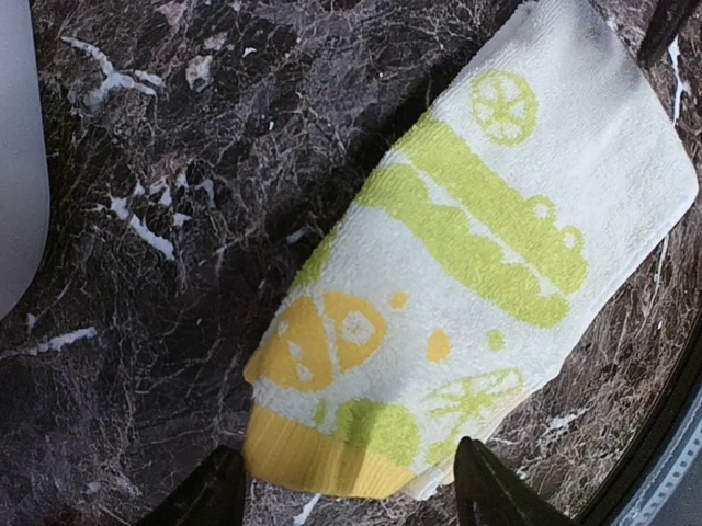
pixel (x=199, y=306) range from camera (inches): 5.8
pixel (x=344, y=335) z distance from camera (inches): 4.2
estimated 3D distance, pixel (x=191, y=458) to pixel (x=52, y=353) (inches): 3.4
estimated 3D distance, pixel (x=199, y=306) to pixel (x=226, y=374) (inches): 1.3
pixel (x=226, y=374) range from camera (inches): 6.0
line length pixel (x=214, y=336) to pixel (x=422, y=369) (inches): 3.4
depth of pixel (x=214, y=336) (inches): 5.9
